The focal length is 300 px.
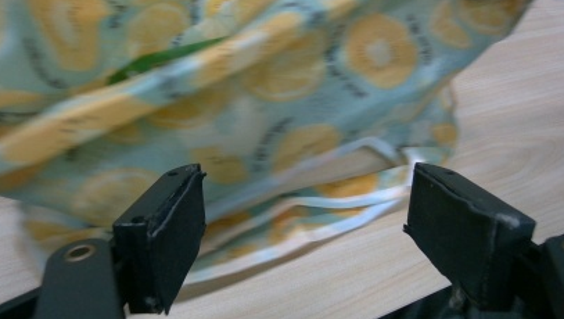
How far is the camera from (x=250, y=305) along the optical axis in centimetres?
15.6

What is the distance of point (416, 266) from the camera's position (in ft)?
0.579

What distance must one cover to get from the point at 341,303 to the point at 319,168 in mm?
85

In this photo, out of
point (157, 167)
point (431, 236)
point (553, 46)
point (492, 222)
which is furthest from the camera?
point (553, 46)

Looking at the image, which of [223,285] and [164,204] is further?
[223,285]

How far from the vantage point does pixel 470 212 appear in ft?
0.235

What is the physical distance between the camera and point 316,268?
0.559 feet

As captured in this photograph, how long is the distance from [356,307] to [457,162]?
0.135 meters

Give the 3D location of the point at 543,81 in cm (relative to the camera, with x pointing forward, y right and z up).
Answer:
(29.2, 25.8, 7.7)

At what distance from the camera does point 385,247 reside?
18.1 centimetres

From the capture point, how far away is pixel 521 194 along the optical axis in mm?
213

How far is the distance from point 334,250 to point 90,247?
0.453 feet

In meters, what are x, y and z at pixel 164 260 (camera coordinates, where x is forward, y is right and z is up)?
(0.070, -0.027, -0.023)

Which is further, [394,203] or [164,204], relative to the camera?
[394,203]

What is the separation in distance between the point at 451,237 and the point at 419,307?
0.114m

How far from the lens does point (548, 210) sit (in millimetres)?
208

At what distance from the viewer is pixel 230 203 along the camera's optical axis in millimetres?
180
